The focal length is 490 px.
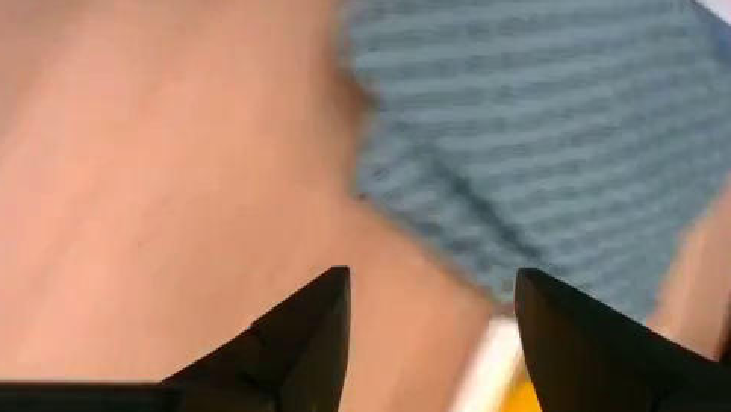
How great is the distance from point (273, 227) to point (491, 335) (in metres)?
0.155

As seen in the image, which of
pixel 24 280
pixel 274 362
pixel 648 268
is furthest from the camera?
pixel 648 268

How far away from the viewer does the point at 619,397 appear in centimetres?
6.5

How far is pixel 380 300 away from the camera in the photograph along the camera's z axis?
0.303 metres

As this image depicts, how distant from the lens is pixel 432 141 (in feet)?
0.894

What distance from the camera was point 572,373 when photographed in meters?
0.078

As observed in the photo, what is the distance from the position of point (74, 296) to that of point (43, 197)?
0.051 metres

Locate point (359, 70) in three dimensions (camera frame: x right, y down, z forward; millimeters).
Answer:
(-3, -74, 266)

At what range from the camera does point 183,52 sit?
0.273m

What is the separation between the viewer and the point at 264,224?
0.924 ft

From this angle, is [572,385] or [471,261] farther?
[471,261]

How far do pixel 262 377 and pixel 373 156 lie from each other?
22.2 cm

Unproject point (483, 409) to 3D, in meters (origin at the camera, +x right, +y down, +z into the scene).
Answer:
(0.074, 0.127, 0.303)

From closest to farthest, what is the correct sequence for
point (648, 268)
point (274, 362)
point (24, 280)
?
point (274, 362) → point (24, 280) → point (648, 268)

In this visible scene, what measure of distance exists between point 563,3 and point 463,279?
184 mm

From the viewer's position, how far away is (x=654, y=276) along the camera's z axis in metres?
0.339

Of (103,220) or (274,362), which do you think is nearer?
(274,362)

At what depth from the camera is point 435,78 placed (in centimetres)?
26.9

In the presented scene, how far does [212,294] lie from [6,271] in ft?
0.311

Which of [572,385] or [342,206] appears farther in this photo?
[342,206]

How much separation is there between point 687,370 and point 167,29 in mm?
283

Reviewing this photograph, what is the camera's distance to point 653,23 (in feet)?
1.097

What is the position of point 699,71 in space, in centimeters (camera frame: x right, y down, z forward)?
(25.6, -10.3, 36.2)
